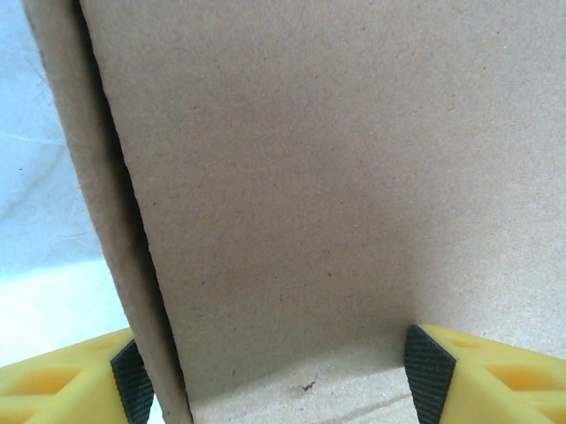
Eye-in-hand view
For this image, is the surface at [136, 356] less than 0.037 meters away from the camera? nope
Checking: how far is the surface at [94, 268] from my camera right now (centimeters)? 11.4 centimeters
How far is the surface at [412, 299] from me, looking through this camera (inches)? 3.5 inches
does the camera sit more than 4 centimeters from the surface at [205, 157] yep
